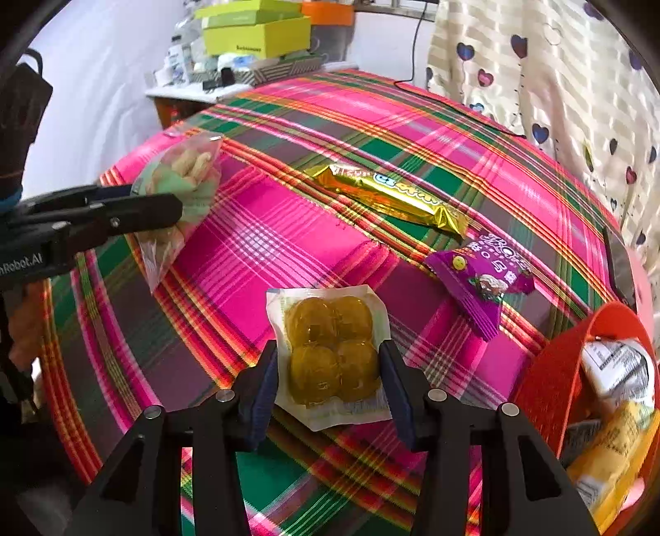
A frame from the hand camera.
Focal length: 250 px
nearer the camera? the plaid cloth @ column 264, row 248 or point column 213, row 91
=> Going with the plaid cloth @ column 264, row 248.
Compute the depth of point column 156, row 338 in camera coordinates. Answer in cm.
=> It's 13 cm away.
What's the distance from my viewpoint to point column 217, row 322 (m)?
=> 0.14 m.
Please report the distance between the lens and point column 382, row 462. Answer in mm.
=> Approximately 101 mm.
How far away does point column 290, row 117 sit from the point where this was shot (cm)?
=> It's about 28 cm away.
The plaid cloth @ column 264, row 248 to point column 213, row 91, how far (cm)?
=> They're about 51 cm apart.
